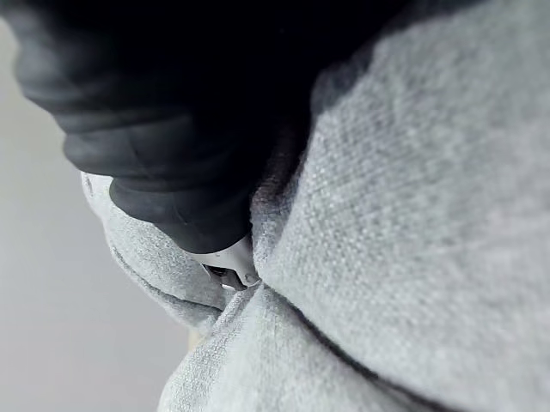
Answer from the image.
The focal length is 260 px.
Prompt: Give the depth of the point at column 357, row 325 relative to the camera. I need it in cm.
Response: 4.4 cm

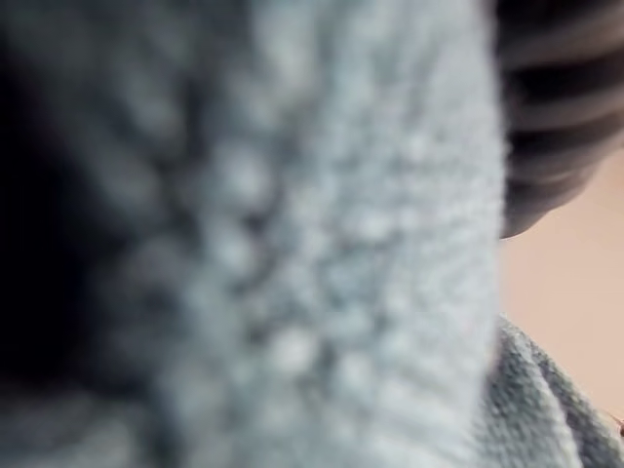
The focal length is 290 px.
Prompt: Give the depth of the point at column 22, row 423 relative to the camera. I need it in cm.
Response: 2.0 cm

